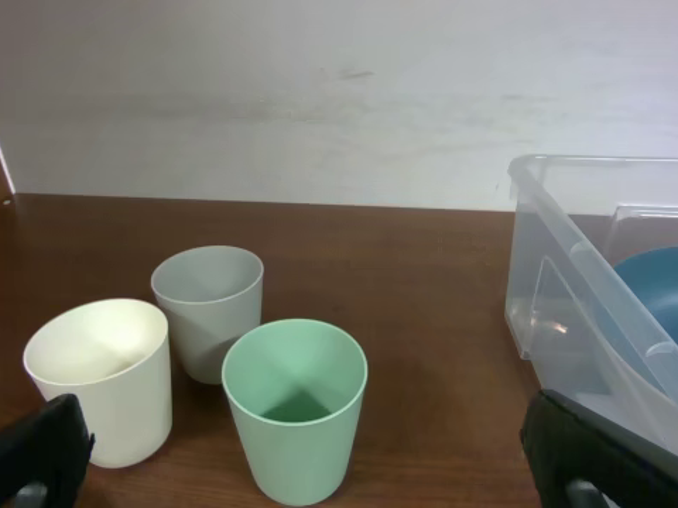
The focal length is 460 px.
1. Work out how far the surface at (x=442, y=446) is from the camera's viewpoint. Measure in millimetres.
295 millimetres
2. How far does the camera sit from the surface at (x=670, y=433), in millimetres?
174 millimetres
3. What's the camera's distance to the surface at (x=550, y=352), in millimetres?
320 millimetres
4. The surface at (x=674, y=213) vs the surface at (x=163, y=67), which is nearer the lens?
The surface at (x=674, y=213)
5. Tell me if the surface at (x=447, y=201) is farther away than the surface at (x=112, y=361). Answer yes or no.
Yes
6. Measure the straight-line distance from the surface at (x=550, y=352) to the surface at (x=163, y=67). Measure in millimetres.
543 millimetres
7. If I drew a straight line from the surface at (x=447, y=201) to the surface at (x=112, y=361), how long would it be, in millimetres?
465 millimetres
